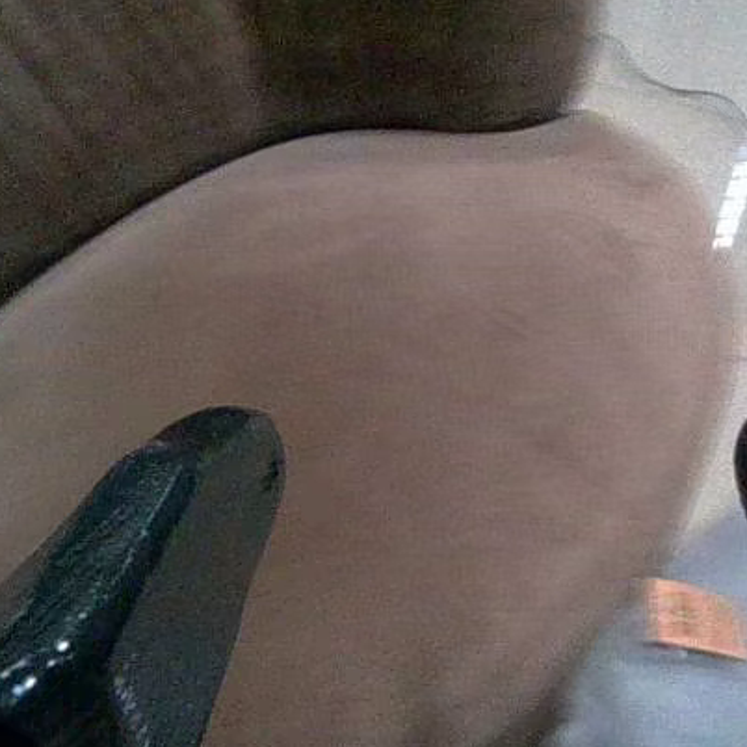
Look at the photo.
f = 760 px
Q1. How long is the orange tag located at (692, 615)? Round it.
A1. 0.06 metres

